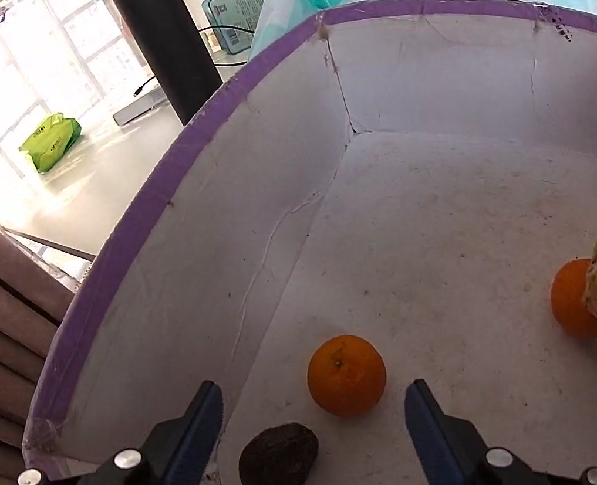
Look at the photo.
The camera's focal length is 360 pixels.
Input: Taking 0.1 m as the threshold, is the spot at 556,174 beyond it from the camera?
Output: Yes
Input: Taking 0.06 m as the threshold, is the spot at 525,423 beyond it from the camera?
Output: Yes
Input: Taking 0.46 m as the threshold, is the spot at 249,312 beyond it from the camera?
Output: No
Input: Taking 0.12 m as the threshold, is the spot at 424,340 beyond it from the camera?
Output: Yes
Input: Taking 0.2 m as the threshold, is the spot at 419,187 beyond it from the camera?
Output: Yes
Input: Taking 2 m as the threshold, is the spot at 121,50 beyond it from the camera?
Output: No
